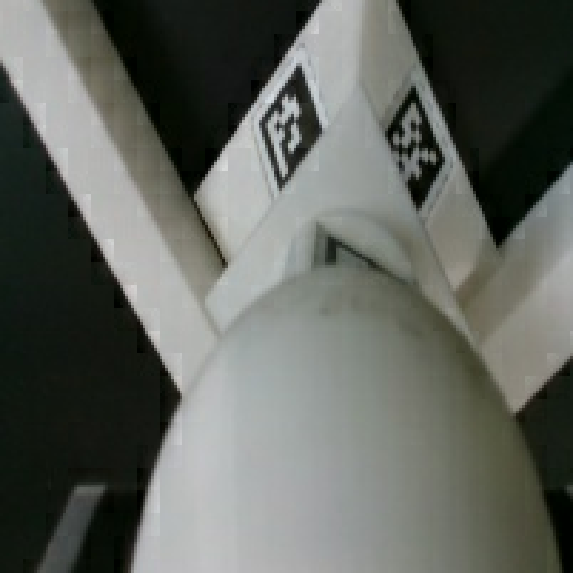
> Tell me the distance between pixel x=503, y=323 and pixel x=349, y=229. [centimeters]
Roughly 7.3 cm.
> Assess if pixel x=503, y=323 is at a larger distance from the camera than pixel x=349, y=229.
Yes.
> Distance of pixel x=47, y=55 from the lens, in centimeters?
Roughly 15.8 cm.
